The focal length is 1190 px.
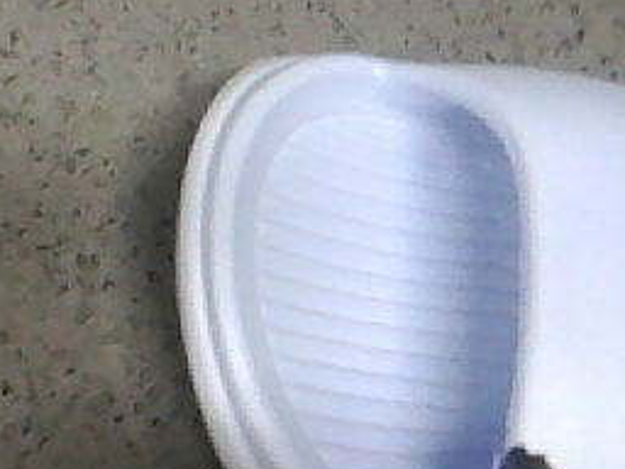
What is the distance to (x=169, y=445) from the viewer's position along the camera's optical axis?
19.2 cm

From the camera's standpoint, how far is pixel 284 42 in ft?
0.72

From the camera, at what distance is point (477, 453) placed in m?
0.18

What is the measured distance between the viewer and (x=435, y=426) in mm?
189

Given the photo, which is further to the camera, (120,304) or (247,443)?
(120,304)

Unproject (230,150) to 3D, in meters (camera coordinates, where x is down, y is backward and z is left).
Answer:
(-0.013, -0.179, 0.012)

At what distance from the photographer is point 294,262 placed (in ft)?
0.62

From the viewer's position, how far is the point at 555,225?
18.2 cm

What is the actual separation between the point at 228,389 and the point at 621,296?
5.9cm

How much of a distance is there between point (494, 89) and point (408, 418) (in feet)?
0.17

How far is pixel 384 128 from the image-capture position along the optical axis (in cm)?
20.2

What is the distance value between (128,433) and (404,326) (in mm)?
48

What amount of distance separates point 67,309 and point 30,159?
2.5 cm

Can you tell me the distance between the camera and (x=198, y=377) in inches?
6.89

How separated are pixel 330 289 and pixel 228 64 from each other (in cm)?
4.9

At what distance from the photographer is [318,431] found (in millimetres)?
182

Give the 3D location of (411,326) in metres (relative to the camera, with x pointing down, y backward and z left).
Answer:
(0.015, -0.196, -0.016)

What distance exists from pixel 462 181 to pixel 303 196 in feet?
0.09

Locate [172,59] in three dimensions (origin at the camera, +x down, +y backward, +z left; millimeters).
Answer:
(-30, -210, 25)
